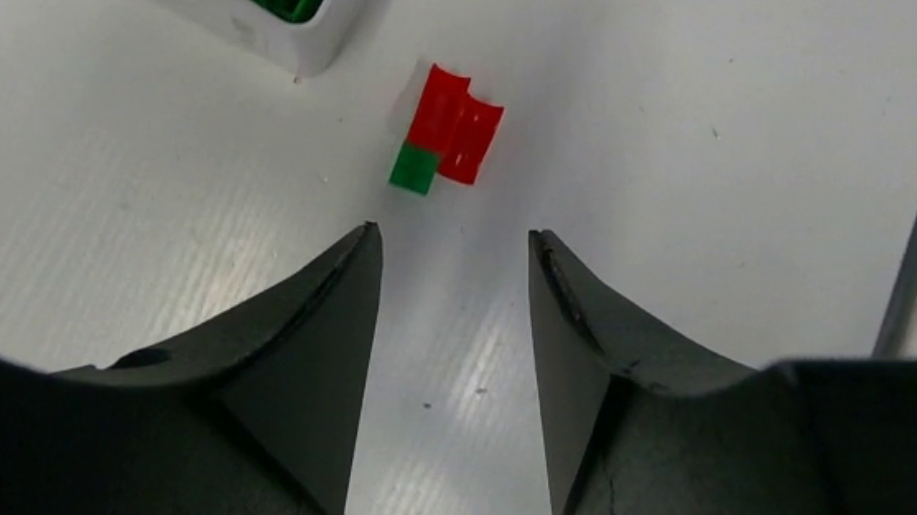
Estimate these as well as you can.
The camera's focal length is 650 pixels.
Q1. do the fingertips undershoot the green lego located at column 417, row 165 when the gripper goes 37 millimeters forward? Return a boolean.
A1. true

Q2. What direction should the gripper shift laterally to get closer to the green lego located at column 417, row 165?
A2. left

